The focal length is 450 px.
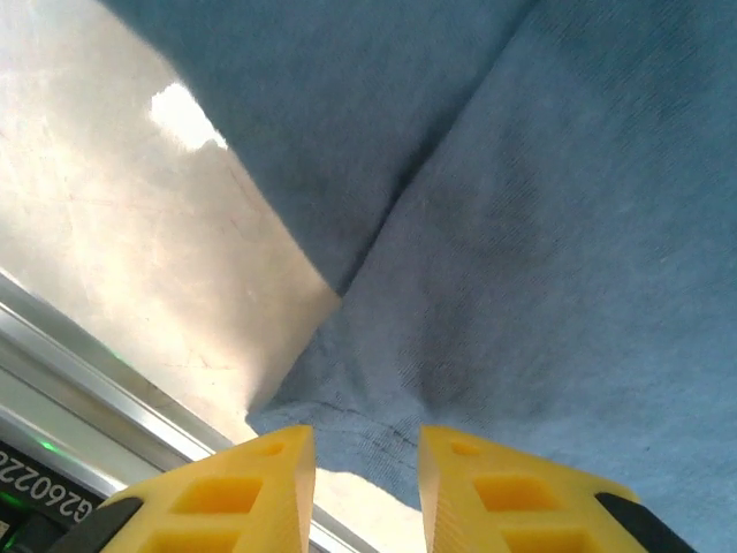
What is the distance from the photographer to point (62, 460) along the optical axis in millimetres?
124

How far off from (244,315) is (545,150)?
69 millimetres

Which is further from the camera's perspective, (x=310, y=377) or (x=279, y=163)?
(x=310, y=377)

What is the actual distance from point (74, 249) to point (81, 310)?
1.5 centimetres

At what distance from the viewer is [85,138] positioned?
0.266 feet

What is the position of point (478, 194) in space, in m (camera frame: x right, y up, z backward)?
(0.022, 0.016, -0.085)

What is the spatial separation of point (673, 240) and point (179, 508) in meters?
0.10

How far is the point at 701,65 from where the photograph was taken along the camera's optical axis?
0.07 m

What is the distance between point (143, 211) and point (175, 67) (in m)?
0.03

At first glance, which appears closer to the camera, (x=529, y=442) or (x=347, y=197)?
(x=347, y=197)

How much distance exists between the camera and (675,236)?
0.09 meters

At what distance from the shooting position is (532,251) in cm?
9.1

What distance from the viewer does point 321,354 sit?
103mm

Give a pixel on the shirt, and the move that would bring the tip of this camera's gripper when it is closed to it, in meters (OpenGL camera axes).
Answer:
[553, 230], offset (0.037, 0.044, 0.004)

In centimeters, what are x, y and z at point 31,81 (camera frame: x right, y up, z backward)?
(-5.6, 3.4, -7.6)

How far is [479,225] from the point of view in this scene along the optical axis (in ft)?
0.29

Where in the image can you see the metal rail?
[92,346]

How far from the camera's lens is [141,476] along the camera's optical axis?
5.26 inches
